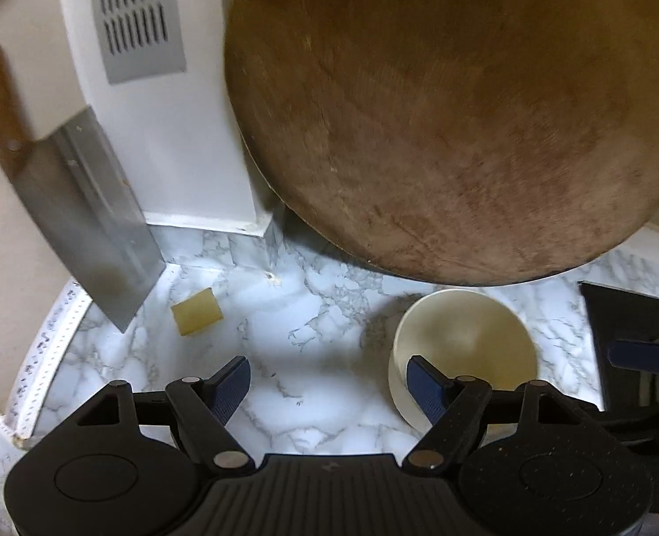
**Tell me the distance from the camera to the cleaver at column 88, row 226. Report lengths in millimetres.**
225

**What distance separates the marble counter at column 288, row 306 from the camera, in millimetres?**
307

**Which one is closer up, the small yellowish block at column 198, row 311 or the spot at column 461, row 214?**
spot at column 461, row 214

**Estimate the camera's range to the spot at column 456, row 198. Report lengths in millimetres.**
235

